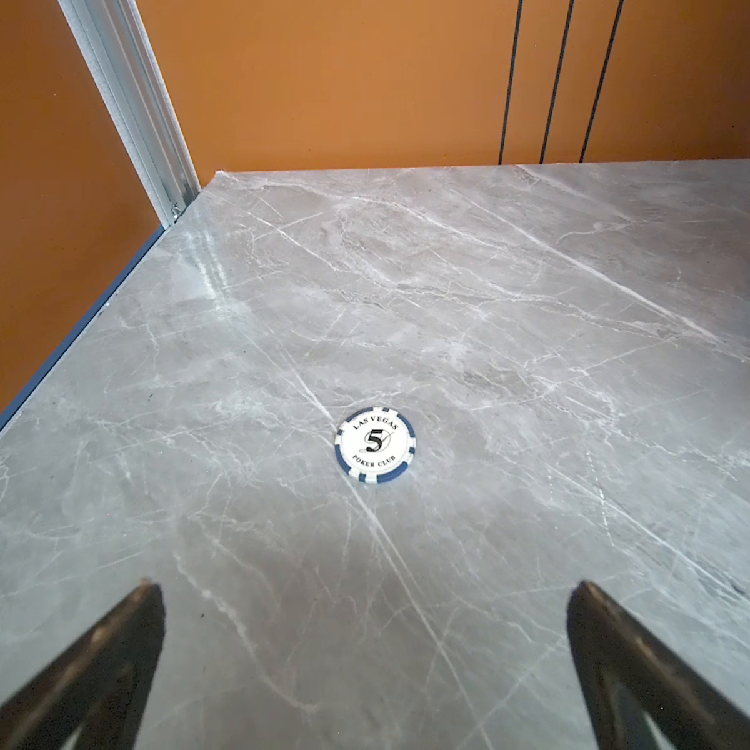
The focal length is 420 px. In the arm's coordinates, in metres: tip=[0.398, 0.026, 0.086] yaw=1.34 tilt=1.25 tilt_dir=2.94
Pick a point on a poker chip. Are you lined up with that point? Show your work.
Poker chip: at (375, 435)
Where the gripper would land, going straight down: (380, 684)
Gap right in the image: about 0.001 m
Gap up in the image: about 0.095 m
Image right, in the arm's axes = (cos(yaw), sin(yaw)) = (cos(1.34), sin(1.34)) = (0.229, 0.973)
Image up, in the arm's axes = (-sin(yaw), cos(yaw)) = (-0.973, 0.229)
Move = gap right * image right + gap up * image up = 0.001 * (0.229, 0.973) + 0.095 * (-0.973, 0.229) = (-0.092, 0.023) m
Goal = tip + move = (0.398, 0.026) + (-0.092, 0.023) = (0.306, 0.049) m
Distance to move = sqrt((-0.092)^2 + 0.023^2) = 0.095 m
Lined up (within 0.02 m)? 0.095 >= 0.02, so no
